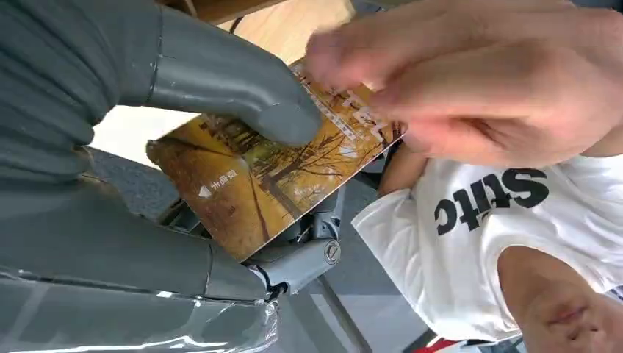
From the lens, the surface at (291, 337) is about 114.4 cm away.
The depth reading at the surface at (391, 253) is 66.9 cm.
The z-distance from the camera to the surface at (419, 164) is 69.1 cm.
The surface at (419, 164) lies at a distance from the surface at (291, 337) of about 81.7 cm.
